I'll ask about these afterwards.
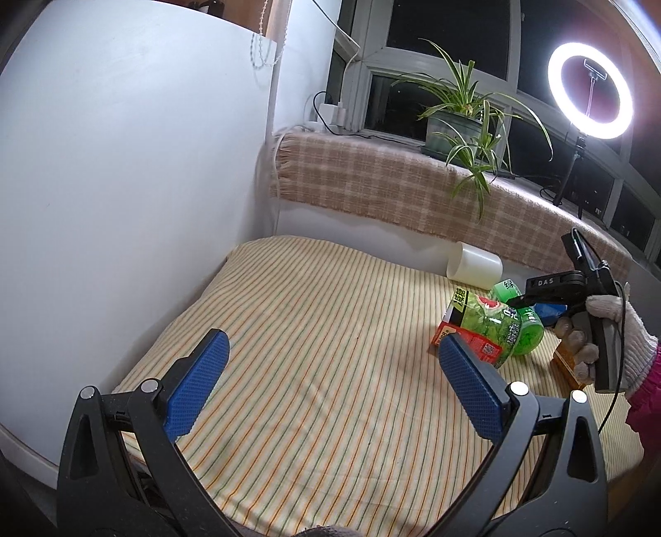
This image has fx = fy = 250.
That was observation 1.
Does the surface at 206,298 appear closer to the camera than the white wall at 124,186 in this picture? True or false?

False

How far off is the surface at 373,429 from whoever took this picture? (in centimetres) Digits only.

19.6

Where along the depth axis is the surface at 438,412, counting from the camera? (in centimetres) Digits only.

21.1

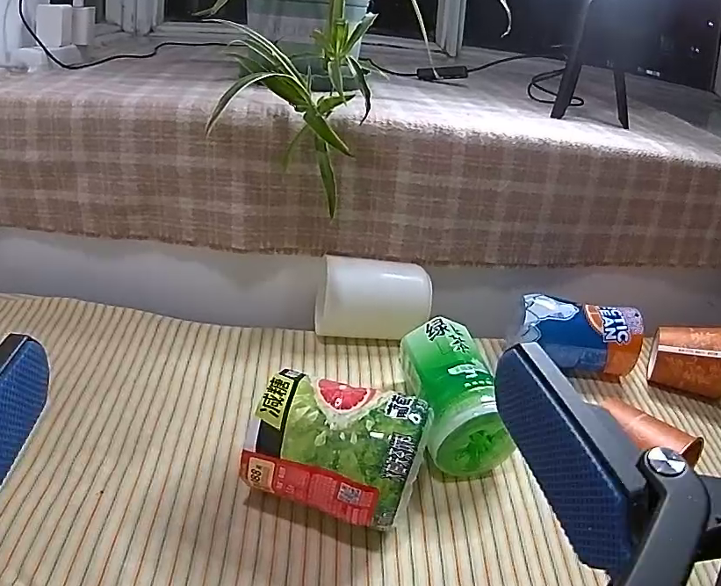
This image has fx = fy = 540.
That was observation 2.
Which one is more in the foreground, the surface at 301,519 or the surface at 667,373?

surface at 301,519

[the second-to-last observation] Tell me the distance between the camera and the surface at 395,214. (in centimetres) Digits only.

45.7

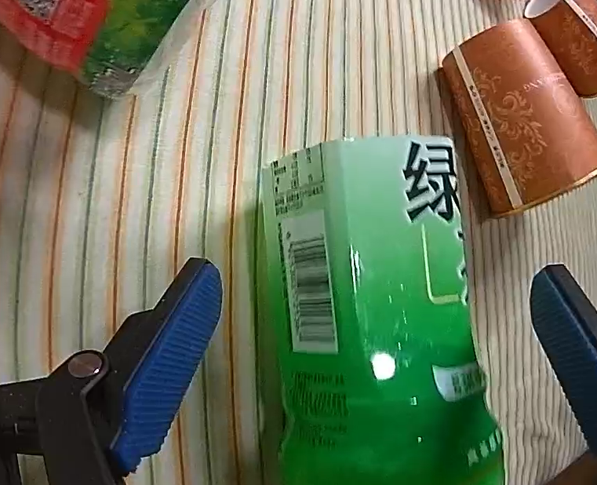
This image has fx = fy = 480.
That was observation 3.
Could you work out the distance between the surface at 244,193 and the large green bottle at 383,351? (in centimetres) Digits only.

7.0

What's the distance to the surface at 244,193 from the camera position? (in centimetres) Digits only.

15.6

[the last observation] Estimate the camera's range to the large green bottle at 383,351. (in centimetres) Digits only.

11.5

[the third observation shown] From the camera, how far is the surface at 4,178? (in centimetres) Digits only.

11.1

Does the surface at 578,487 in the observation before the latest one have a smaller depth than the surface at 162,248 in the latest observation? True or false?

True

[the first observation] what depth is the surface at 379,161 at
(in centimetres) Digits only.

41.8

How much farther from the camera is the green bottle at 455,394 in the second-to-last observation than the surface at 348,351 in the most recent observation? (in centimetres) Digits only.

24.3

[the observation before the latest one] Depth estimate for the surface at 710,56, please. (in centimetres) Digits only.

123.2

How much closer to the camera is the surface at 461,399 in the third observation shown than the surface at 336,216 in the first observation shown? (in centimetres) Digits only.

38.0

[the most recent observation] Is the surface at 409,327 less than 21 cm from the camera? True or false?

True

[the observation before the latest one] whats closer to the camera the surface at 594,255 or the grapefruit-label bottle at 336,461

grapefruit-label bottle at 336,461

